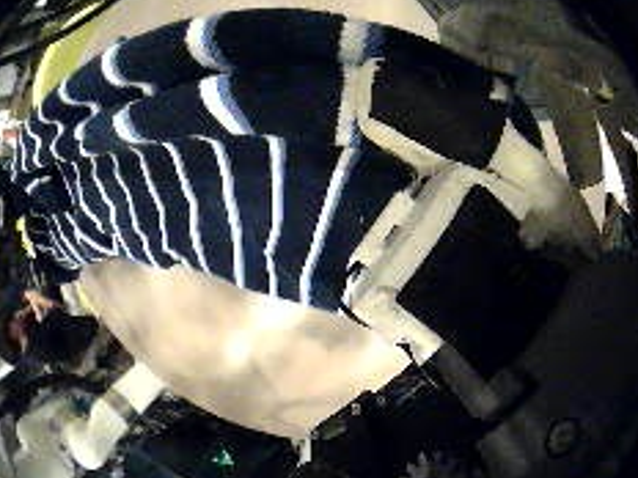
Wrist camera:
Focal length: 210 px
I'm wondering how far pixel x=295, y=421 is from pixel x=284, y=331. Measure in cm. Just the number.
18.0
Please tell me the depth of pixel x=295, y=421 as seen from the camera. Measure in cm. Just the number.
23.5
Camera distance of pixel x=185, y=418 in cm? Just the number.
37.7
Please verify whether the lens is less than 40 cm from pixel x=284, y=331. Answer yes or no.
Yes
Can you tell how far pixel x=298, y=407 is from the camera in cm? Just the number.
22.5
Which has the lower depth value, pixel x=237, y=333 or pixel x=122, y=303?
pixel x=237, y=333
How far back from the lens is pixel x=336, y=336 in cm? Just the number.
18.7
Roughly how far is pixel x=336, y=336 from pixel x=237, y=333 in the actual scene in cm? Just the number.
11.2
